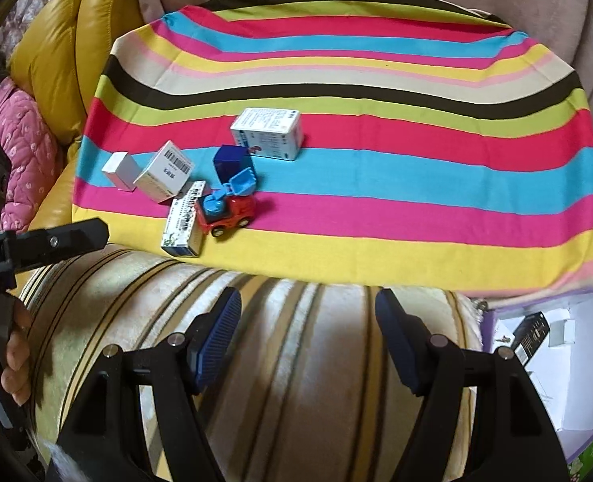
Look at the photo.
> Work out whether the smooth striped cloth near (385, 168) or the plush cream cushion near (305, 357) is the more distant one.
smooth striped cloth
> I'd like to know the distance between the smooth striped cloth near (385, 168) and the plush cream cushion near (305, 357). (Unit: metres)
0.200
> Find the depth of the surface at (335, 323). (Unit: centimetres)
13.3
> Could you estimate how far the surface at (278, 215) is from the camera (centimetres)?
22.7
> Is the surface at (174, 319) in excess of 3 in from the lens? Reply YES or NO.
YES
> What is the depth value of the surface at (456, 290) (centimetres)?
17.4
